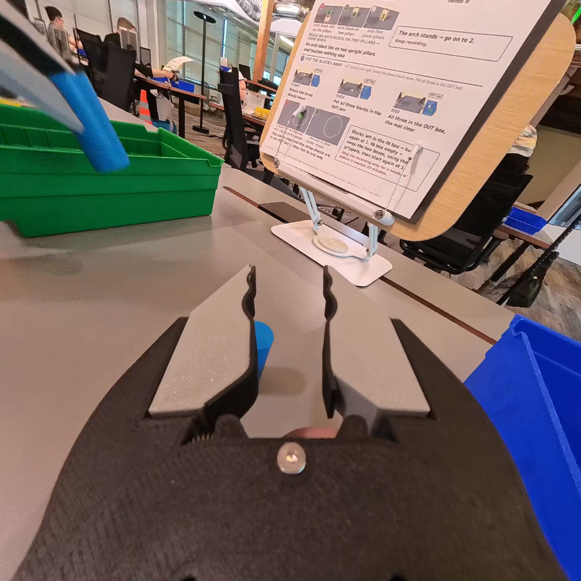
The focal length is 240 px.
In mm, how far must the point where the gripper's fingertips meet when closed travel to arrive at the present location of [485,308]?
486

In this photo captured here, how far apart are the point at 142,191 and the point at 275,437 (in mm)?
367

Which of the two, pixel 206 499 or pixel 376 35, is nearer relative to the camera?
pixel 206 499

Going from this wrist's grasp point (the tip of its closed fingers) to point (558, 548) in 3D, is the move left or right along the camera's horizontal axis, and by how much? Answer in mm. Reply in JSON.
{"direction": "right", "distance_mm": 119}

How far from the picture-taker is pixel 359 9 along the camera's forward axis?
0.320m

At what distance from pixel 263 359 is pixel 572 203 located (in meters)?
1.781

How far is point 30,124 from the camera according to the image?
14.60 inches

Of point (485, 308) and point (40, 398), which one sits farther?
point (485, 308)

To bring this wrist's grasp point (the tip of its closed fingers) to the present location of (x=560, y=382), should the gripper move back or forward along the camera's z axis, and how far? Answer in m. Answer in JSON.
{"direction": "forward", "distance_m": 0.082}

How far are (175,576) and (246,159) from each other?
5.374 feet

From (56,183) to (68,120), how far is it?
0.147 meters

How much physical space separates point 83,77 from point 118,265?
184 millimetres

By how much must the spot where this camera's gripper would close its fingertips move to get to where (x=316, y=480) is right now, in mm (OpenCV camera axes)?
(6, 51, -106)

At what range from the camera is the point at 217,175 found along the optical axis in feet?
1.407

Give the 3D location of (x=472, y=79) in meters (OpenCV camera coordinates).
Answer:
(0.197, -0.227, 0.263)

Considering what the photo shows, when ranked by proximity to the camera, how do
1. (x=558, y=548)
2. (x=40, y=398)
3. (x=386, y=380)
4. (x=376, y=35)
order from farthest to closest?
(x=376, y=35), (x=40, y=398), (x=558, y=548), (x=386, y=380)

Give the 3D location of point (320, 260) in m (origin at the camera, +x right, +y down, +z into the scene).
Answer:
(0.053, -0.053, 0.436)

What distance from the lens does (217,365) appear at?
0.242 ft

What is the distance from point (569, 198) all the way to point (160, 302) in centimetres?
179.2

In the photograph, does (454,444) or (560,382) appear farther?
(560,382)

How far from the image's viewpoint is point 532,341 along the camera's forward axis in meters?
0.235

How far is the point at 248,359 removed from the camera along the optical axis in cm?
7.6

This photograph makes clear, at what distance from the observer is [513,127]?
0.820 ft

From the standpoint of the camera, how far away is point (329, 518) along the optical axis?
0.042 m

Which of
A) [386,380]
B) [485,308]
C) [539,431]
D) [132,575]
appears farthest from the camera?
[485,308]

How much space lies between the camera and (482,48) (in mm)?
256

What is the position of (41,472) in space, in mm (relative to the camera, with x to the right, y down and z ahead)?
(-145, 106, 142)
